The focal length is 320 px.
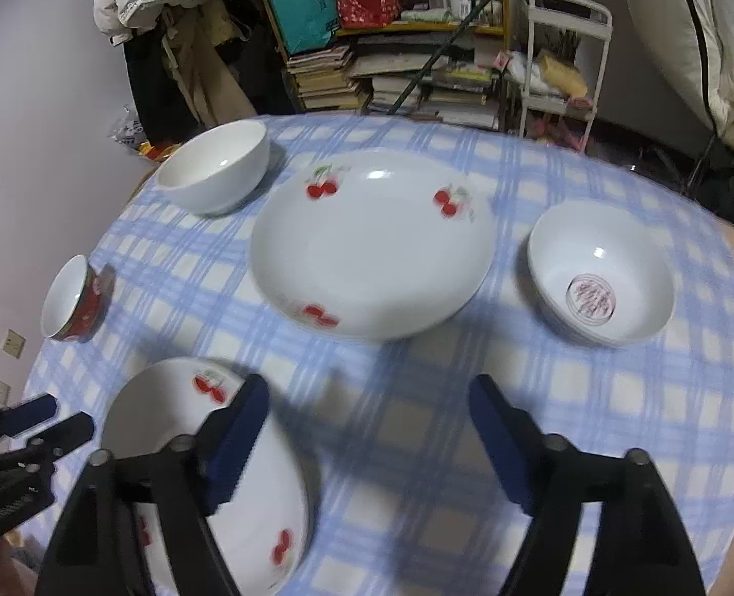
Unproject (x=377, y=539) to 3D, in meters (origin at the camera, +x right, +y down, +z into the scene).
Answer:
(0.006, 0.148, 0.155)

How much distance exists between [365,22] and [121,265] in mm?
856

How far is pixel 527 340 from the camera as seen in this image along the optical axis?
0.20m

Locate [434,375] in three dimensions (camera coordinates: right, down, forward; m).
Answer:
(0.044, 0.050, 0.199)

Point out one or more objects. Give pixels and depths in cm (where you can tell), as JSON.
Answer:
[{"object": "white cart", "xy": [560, 66], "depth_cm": 49.8}, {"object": "big plain white bowl", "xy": [215, 166]}, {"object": "small red-sided bowl", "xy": [73, 298]}]

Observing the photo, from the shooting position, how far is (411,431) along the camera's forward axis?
185mm

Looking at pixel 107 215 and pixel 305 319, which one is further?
pixel 107 215

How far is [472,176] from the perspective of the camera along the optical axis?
281 mm

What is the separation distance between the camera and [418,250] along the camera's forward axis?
24.8 cm

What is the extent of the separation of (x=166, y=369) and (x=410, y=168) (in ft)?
0.87

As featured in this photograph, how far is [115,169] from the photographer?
2.797ft

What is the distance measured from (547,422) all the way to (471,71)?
956mm

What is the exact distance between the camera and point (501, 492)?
6.17 inches

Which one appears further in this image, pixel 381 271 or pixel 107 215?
pixel 107 215

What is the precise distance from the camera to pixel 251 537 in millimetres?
161

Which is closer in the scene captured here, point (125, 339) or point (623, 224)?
point (623, 224)

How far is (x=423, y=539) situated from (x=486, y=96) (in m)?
1.06

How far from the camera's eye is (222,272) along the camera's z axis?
0.27 metres
